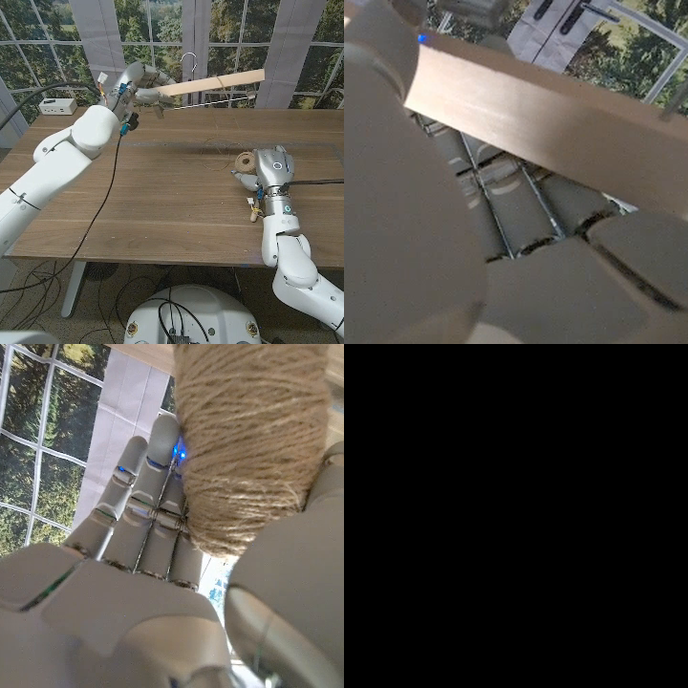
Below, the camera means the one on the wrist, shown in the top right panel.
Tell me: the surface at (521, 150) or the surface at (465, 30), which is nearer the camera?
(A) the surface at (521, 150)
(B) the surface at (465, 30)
A
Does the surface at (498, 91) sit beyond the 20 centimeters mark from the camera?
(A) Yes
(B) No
B
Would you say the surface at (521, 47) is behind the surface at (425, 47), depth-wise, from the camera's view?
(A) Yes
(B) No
A
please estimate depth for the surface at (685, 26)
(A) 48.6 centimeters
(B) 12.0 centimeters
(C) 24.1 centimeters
A
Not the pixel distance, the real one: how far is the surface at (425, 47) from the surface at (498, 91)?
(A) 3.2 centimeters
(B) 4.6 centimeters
A
